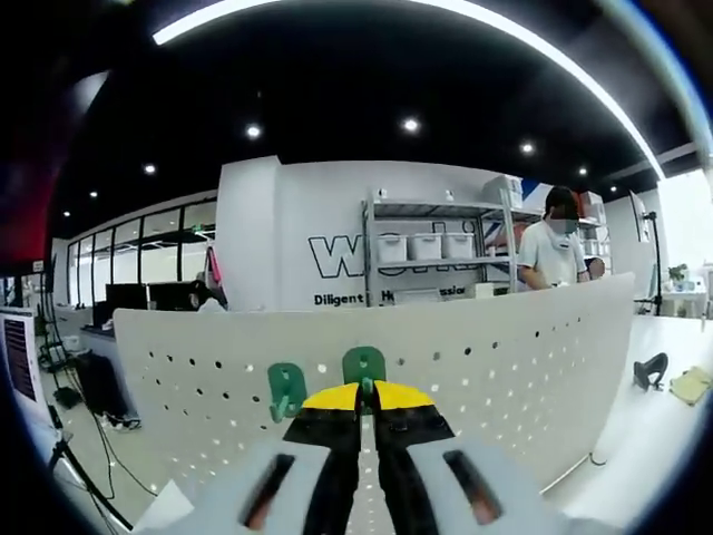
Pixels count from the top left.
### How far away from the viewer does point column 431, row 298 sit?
It's 6.8 ft away.

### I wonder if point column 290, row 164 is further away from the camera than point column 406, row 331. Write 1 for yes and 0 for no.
1

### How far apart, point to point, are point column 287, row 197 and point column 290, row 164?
1.5 ft

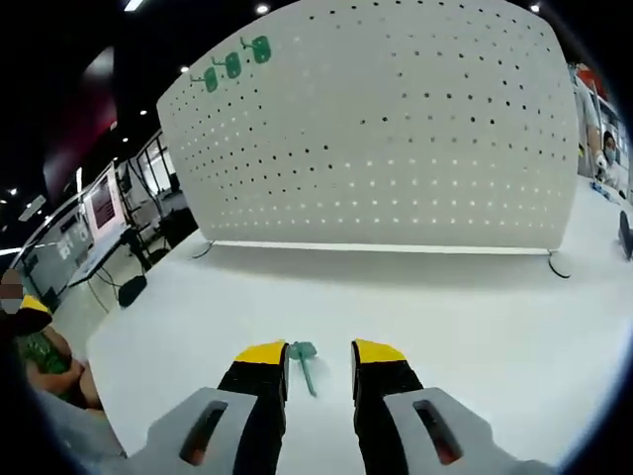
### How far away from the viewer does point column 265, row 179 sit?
It's 1.0 ft away.

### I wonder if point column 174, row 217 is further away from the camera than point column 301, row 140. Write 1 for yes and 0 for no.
1

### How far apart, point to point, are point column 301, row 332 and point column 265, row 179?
0.7 ft

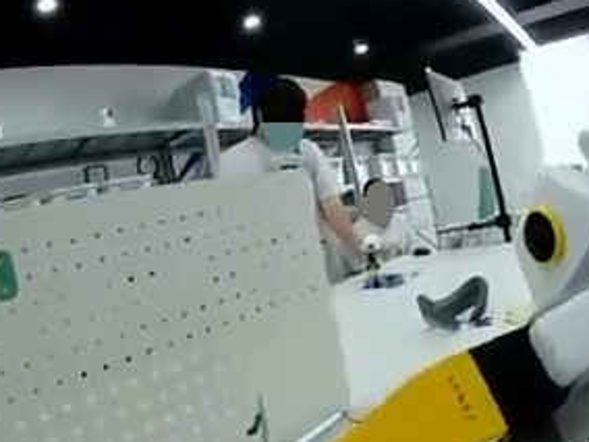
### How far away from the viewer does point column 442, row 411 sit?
It's 0.3 ft away.

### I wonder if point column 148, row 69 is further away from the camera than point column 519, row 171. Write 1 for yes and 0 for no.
0

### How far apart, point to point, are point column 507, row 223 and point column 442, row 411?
7.3 ft

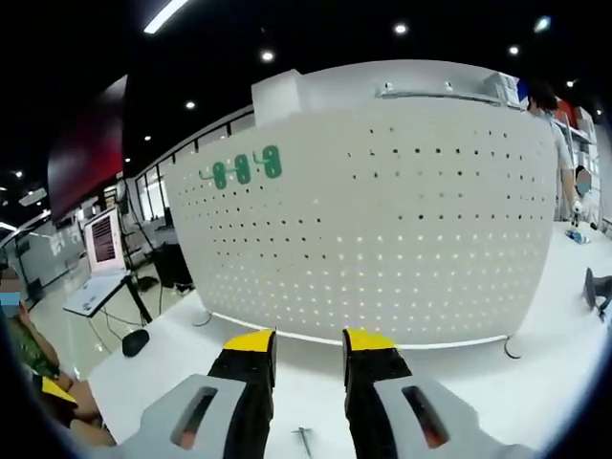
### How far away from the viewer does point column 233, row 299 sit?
It's 1.3 ft away.

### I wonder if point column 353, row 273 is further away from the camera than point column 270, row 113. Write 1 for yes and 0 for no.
0

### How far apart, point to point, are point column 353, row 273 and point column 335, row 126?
0.6 ft

